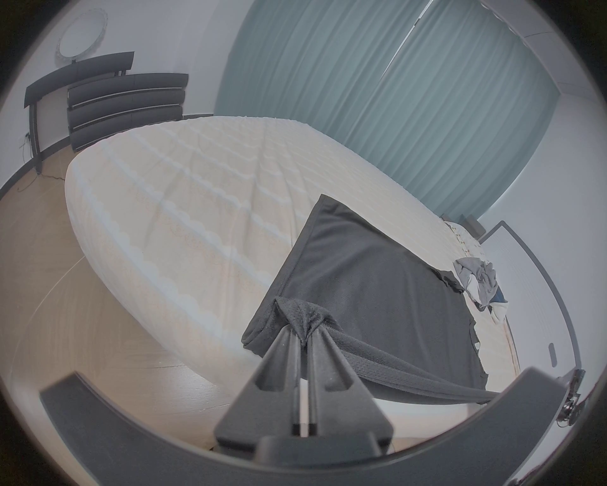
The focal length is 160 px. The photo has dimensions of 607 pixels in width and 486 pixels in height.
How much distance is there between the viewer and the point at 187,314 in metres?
0.131

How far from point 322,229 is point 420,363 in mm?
276

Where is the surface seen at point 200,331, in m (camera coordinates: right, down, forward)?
(-0.096, 0.082, 0.128)

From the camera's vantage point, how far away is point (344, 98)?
3.785 ft

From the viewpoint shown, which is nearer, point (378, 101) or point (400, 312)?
point (400, 312)

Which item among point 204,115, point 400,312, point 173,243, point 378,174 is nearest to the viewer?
point 173,243

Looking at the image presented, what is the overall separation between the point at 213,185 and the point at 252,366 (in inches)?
10.48

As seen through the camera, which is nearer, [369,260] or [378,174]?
[369,260]

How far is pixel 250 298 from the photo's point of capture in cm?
16.6

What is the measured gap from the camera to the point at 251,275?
18.3cm

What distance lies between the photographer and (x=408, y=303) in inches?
9.91

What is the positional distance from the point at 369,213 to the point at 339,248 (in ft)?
0.771

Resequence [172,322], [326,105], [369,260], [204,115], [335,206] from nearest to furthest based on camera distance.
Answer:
[172,322], [369,260], [335,206], [326,105], [204,115]

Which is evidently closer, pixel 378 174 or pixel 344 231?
pixel 344 231

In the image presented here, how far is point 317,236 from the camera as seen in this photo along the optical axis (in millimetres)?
271

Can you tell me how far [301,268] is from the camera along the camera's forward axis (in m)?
0.216

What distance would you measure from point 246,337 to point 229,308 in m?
0.033

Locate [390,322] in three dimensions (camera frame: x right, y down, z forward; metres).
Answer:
(0.128, 0.115, 0.209)

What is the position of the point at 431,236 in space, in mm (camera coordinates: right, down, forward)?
(611, -34, 657)

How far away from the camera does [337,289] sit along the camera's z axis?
20.8 centimetres

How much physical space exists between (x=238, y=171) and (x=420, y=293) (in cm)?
44.8

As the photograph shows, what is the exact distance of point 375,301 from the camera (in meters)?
0.223

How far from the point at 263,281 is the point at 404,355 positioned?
0.722 feet
